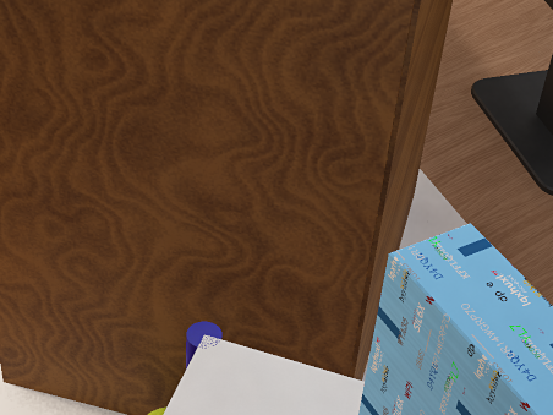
- Depth estimate for pixel (467,366), please.
- Around 38.8 cm
- Estimate the real-world distance between pixel (361,299) and the box at (486,387).
- Around 41.8 cm
- Depth check: which is nearer the camera, pixel (467,274) or pixel (361,299)?
- Pixel (467,274)
- How far back from the lens is the box at (486,387)?
- Around 38.1 cm
